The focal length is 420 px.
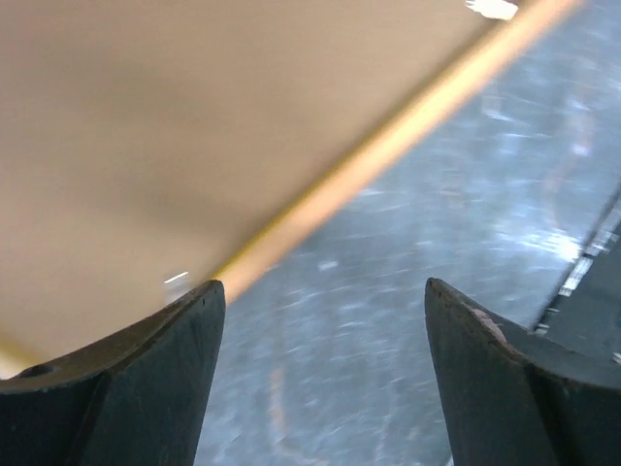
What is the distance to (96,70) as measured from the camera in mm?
183

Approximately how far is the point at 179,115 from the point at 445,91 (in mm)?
128

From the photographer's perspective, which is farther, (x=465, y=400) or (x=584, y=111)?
(x=584, y=111)

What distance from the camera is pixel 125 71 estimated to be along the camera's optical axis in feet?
0.604

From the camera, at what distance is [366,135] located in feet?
0.682

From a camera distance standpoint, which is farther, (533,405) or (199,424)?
(199,424)

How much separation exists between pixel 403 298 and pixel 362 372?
0.062 m

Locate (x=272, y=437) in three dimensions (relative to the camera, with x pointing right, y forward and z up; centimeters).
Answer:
(-2.7, 29.8, -14.5)

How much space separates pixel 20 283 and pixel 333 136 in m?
0.177

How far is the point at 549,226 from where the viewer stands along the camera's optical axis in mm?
257

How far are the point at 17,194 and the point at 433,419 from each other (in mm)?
304

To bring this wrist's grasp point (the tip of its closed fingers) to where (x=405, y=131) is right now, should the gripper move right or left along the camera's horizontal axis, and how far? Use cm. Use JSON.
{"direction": "right", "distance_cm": 4.4}

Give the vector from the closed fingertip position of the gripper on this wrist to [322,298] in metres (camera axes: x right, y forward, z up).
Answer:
(0.003, 0.106, -0.021)

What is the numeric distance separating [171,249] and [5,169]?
0.265ft

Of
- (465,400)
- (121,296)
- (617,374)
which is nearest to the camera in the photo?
(617,374)

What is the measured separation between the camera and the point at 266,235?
0.221 m

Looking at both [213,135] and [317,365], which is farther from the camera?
[317,365]

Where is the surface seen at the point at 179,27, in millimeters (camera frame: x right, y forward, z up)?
(-56, 180, 87)

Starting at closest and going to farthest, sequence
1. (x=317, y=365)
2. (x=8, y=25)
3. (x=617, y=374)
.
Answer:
(x=617, y=374) → (x=8, y=25) → (x=317, y=365)

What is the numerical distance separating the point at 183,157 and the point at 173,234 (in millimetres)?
40

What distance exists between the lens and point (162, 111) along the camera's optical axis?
0.625 ft

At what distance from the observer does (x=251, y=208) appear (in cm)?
21.4

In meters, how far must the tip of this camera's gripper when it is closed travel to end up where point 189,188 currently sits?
0.093

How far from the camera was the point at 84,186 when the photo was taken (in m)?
0.201

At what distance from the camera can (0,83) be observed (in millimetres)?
182

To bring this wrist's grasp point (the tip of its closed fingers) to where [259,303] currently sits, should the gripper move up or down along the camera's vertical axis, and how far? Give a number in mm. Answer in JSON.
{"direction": "down", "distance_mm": 23}

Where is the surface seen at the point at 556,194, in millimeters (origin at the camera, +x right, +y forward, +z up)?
(150, 248, 23)
